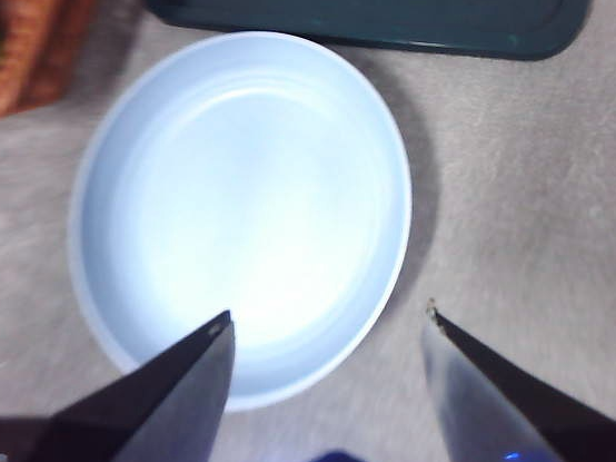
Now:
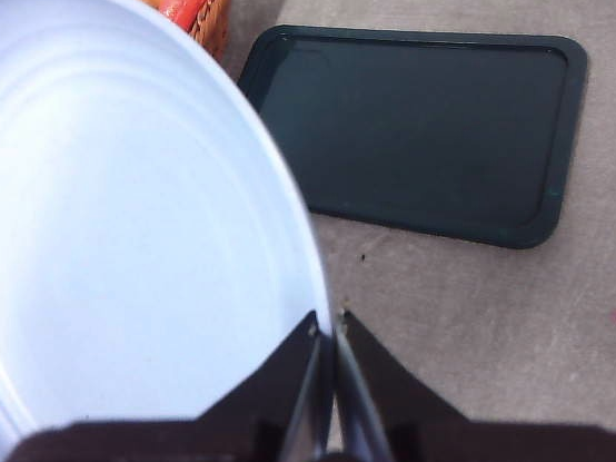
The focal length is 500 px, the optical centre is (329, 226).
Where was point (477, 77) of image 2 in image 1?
out of view
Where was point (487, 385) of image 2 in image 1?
[489, 228]
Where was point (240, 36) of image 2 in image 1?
out of view
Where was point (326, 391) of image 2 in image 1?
on the gripper
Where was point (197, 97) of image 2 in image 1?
out of view
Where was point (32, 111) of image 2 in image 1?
out of view
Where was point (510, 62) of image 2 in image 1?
out of view
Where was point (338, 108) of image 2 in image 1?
out of view
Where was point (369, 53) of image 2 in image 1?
out of view
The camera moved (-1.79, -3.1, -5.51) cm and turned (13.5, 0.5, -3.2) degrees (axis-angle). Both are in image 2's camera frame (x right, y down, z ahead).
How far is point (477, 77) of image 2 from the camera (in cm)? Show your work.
In image 1: out of view, so can't triangulate
Depth by eye: about 37.7 cm
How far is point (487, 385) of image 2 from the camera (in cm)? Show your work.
In image 1: (489, 228)
Lens distortion: small
Corrected for the turn = (489, 228) rotated by (-13.5, -0.5, 3.2) degrees = (485, 357)
Disparity in y = 357 - 385 = -28 px
Pixels from centre = 357 - 226 = 131 px
Depth = (focal length * move down - pixels from centre * move ahead) / disparity = (500 * (-3.1) - 131 * (-5.51)) / (-28) = (-1550 - (-721.81)) / (-28) = -828.19 / (-28) = 29.6 cm
